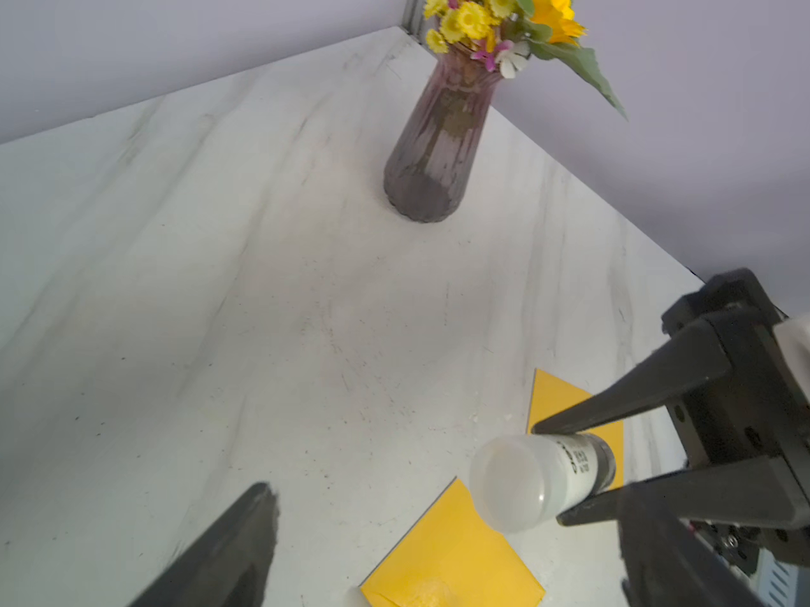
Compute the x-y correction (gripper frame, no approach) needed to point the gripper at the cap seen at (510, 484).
right: 0.7in / down: 1.1in

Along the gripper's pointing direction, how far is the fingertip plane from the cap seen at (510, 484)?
1.1in

